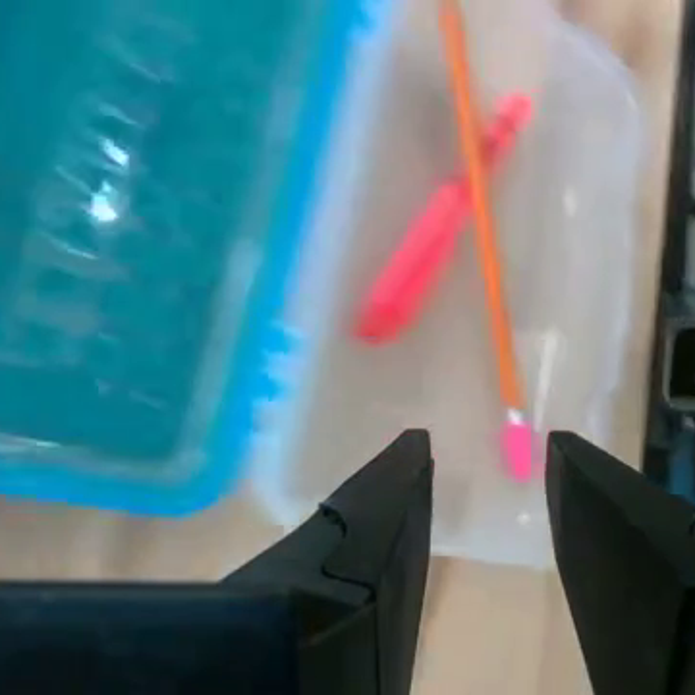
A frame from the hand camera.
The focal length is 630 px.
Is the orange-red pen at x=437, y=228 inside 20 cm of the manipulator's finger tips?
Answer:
Yes
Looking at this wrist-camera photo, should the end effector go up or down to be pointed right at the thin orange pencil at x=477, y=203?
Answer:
Up
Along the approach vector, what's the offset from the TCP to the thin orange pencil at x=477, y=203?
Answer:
18.5 cm
